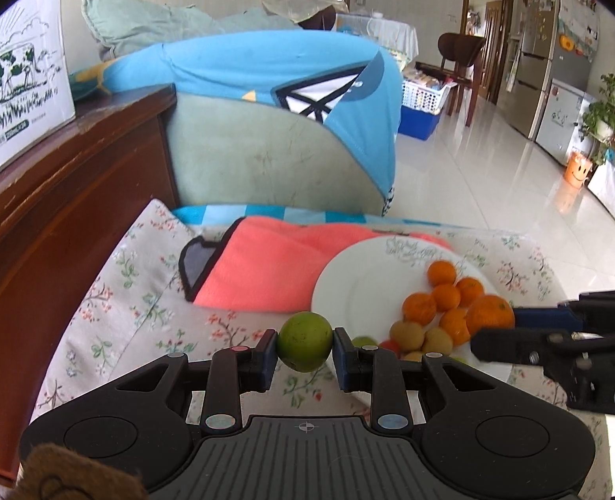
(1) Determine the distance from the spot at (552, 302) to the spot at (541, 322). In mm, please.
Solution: 249 millimetres.
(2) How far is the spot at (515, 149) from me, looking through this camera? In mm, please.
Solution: 1857 millimetres.
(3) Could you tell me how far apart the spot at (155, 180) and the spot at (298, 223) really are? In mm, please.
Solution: 206 millimetres.
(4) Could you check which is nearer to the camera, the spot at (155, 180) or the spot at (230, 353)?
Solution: The spot at (230, 353).
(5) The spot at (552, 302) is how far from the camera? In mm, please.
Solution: 285 millimetres.
